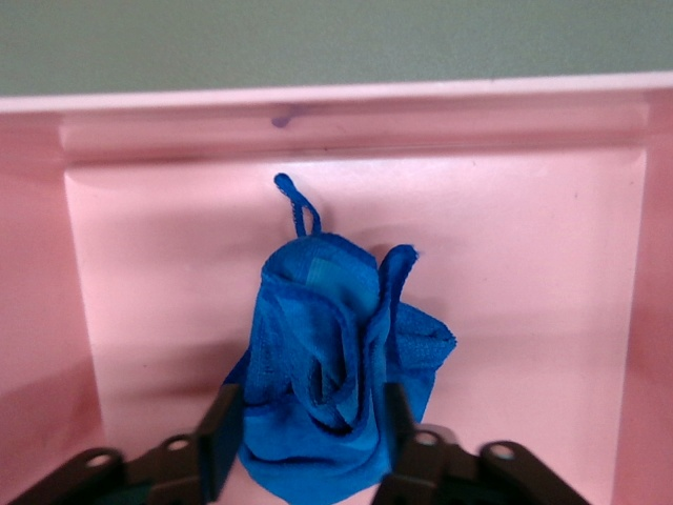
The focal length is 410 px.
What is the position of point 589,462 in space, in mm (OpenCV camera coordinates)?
(153, 128, 247)

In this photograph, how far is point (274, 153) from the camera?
212 mm

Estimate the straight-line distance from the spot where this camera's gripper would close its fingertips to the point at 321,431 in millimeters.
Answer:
43

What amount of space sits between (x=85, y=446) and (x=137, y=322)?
76mm

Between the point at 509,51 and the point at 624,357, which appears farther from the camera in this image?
the point at 624,357

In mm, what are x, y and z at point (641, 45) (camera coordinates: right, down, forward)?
(150, -103, 200)

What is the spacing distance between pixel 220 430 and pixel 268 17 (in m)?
0.186

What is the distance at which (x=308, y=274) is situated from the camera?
0.618 feet

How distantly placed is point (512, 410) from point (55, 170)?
0.938 feet

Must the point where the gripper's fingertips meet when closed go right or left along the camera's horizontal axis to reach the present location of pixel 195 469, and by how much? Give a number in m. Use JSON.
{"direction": "left", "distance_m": 0.025}

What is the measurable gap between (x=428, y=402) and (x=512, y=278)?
8.8 centimetres

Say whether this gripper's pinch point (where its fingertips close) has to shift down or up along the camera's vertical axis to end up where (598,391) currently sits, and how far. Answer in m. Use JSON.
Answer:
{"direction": "down", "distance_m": 0.022}

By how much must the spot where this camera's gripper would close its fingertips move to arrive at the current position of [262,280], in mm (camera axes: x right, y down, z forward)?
(-25, -48, 26)

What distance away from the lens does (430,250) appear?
0.731 ft

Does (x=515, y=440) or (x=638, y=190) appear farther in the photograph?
(x=515, y=440)

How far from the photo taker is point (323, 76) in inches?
8.05

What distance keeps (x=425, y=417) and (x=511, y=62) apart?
0.201 m

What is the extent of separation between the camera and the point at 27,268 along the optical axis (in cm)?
19.2

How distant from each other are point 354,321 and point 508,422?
0.129 m

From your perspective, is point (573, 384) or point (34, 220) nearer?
point (34, 220)

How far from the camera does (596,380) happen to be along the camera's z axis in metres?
0.237

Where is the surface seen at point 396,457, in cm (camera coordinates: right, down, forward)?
(1.6, 5.6, 11.2)

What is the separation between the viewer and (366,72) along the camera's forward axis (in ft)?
0.668

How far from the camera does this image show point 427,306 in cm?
22.9

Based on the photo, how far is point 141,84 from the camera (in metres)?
0.206
